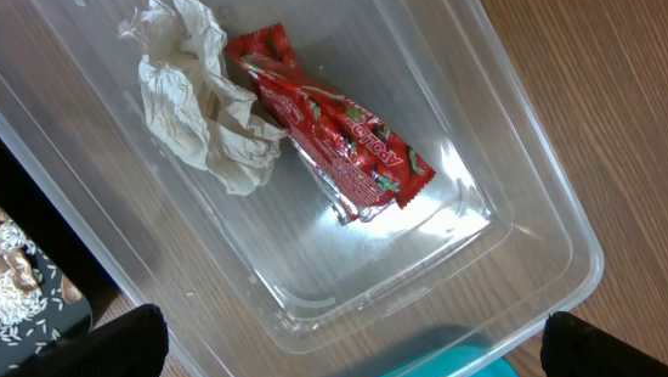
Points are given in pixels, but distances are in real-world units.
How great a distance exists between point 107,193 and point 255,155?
0.389 ft

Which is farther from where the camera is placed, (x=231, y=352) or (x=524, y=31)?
(x=231, y=352)

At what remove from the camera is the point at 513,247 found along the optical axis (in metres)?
0.280

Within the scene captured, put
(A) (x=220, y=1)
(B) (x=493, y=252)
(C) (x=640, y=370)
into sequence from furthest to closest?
(B) (x=493, y=252)
(A) (x=220, y=1)
(C) (x=640, y=370)

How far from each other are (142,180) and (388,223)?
6.68 inches

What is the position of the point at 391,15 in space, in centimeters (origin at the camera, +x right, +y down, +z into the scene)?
(3.7, -11.2, 25.2)

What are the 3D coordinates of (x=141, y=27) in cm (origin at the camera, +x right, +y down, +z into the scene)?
(-10.9, -9.1, 22.9)

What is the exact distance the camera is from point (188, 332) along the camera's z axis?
0.293 meters

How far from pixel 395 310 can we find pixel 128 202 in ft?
0.664

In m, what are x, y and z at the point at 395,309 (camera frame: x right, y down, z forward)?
(0.045, 0.089, 0.289)

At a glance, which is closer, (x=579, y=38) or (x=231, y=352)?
(x=579, y=38)

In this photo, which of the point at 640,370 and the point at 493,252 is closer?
the point at 640,370

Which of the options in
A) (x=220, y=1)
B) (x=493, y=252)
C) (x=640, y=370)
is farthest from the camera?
(x=493, y=252)

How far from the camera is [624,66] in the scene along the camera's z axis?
0.257m

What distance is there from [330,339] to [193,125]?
18.0 cm

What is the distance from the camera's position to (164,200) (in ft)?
0.903

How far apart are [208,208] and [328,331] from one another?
124mm

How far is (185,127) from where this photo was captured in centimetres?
22.4

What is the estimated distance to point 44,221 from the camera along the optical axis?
26.1cm

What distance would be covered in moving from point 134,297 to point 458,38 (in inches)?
11.05

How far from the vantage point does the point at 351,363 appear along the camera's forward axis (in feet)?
0.973

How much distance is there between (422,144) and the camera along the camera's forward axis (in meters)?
0.267

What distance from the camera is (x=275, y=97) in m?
0.223
